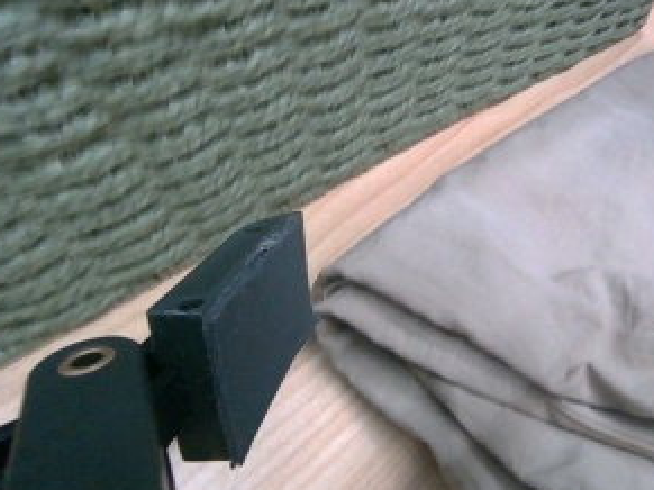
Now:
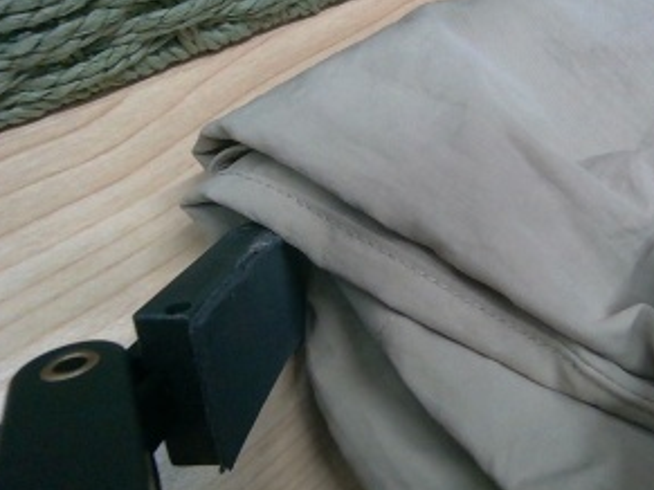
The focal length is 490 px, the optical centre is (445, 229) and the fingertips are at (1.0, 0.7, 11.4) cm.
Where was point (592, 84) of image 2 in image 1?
[557, 220]
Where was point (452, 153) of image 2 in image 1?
[473, 281]
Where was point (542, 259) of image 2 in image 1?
[533, 335]
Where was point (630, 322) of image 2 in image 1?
[585, 375]
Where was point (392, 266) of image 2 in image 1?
[444, 353]
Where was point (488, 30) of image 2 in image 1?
[488, 191]
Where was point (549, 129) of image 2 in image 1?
[531, 256]
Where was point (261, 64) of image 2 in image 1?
[336, 210]
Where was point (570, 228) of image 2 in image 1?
[547, 318]
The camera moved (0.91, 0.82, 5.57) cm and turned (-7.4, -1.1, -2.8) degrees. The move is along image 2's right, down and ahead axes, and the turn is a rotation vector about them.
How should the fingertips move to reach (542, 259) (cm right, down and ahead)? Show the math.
Same point in image 1: (533, 335)
Lens distortion: small, but there's too little parallax to triangulate reliably
Estimated depth ~ 9.0 cm
Right of the camera = (x - centre x) * depth / focal length = (542 - 445) * 9.0 / 490 = 1.8 cm
Down from the camera = (y - centre y) * depth / focal length = (259 - 229) * 9.0 / 490 = 0.6 cm
From the fingertips = (right, down, depth) - fingertips = (1.8, 0.6, 9.0) - (1.0, 0.7, 11.4) = (0.8, -0.1, -2.4) cm
Would closing now pinch that exact spot? yes
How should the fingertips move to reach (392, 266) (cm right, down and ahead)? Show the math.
Same point in image 1: (444, 353)
Lens distortion: small
Without the rotation = (444, 353) rotated by (7.4, 1.1, 2.8) degrees = (449, 288)
Disparity in x = 449 - 392 = 57 px
Pixels from centre = 449 - 445 = 4 px
Depth = (focal length * move right - pixels from centre * move ahead) / disparity = (490 * 0.91 - 4 * 5.57) / 57 = (445.9 - 22.28) / 57 = 423.62 / 57 = 7.4 cm
Right of the camera = (x - centre x) * depth / focal length = (392 - 445) * 7.4 / 490 = -0.8 cm
Down from the camera = (y - centre y) * depth / focal length = (266 - 229) * 7.4 / 490 = 0.6 cm
From the fingertips = (right, down, depth) - fingertips = (-0.8, 0.6, 7.4) - (1.0, 0.7, 11.4) = (-1.8, -0.1, -4.0) cm
Would closing now pinch that exact spot? maybe
